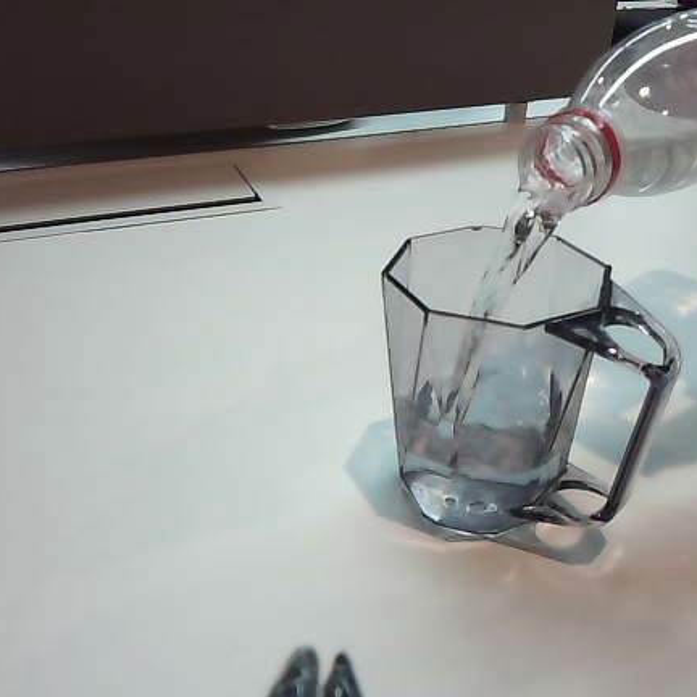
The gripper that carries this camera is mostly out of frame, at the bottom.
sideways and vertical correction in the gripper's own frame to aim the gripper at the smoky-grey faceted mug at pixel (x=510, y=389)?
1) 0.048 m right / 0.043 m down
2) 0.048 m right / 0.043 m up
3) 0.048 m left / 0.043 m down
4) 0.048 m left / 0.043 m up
1
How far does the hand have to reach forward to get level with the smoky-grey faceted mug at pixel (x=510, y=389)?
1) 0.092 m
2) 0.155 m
2
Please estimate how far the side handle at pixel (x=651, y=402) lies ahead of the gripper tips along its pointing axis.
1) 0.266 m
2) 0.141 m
2
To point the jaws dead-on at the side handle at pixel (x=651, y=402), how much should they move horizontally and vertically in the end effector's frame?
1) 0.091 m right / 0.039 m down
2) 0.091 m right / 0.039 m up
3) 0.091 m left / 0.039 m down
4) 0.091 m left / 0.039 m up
1
